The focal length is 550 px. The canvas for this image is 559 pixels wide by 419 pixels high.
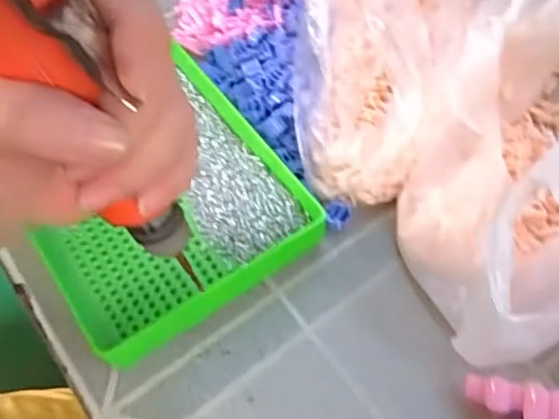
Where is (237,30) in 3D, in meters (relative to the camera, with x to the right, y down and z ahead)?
(-0.033, -0.147, 0.461)

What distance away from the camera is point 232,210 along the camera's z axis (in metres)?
0.37

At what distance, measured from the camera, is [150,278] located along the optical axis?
356 mm

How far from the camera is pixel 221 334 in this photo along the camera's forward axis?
0.34m

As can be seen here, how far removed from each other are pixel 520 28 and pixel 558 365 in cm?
23.7

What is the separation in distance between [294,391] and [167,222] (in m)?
0.14

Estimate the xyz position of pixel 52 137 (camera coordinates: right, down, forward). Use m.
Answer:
(-0.068, -0.022, 0.181)

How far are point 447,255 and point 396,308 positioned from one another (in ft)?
0.15

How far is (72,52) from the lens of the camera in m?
0.17

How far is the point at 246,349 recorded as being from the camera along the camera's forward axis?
13.30 inches

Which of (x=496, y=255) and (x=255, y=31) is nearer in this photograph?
(x=496, y=255)

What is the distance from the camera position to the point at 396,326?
0.33m

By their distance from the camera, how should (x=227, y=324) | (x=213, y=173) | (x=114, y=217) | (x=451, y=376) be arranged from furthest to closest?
(x=213, y=173) > (x=227, y=324) > (x=451, y=376) > (x=114, y=217)

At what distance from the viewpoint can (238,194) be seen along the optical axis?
0.38 metres

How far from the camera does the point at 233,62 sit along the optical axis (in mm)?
440

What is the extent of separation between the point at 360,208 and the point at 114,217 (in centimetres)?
18.8

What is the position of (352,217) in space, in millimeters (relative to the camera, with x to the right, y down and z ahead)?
(50, 6, 374)

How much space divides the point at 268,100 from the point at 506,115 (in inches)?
6.92

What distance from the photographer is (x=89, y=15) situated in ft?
0.56

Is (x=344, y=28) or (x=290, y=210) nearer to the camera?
(x=290, y=210)

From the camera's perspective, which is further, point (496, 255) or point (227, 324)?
point (227, 324)

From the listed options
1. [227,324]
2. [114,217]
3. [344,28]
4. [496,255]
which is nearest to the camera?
[114,217]
